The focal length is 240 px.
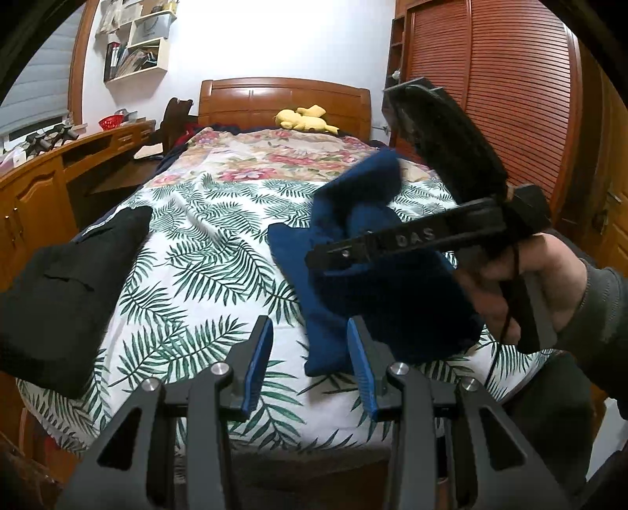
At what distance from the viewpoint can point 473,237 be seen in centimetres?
10.8

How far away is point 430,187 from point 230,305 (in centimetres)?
86.2

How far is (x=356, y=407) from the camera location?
0.629 ft

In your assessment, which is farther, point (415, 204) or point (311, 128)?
point (311, 128)

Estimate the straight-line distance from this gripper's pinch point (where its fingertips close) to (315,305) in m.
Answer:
0.101

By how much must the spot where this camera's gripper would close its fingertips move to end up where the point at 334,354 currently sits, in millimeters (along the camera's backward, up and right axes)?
(-59, -43, 19)

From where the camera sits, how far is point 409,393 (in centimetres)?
6.5

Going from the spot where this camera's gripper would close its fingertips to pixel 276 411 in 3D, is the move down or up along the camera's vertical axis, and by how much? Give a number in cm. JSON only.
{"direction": "down", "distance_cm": 9.6}

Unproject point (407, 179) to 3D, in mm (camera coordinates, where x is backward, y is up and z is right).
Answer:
(-921, 346, 403)

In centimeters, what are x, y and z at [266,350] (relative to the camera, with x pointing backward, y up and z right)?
(-10.1, -4.0, -2.0)

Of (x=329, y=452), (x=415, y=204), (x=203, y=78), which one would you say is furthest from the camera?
(x=203, y=78)

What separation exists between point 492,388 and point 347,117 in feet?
7.035

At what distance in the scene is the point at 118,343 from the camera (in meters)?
0.197

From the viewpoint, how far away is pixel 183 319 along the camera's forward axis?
252 millimetres

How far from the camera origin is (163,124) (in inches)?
38.50

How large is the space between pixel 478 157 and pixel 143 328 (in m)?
0.343

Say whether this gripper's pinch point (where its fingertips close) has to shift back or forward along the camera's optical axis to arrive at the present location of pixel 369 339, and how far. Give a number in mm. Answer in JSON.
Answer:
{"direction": "back", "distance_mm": 32}

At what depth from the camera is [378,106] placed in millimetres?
1890

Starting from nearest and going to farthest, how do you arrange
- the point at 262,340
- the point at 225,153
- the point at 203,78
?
the point at 262,340, the point at 225,153, the point at 203,78

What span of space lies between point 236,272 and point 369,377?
290mm

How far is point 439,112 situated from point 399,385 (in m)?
0.146

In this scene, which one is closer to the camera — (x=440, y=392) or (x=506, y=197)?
(x=440, y=392)

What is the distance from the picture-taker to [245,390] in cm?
7.0

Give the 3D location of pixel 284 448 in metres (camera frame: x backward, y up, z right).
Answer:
(-0.166, -0.166, -0.024)

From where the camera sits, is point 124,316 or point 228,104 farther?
point 228,104

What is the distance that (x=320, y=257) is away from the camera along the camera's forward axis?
0.613 ft

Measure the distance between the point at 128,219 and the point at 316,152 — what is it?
120.6 cm
